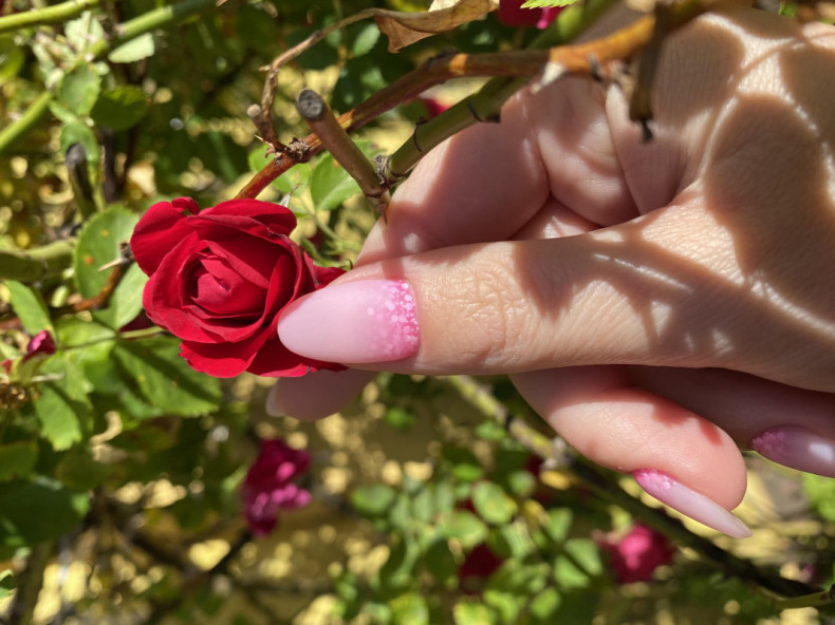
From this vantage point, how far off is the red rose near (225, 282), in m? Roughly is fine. approximately 0.19 m
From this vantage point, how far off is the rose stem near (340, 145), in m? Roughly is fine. approximately 0.17 m
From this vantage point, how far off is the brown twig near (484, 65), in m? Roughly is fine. approximately 0.15 m
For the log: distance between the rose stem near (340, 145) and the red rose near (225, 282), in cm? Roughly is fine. approximately 4 cm
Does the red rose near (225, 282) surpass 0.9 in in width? yes
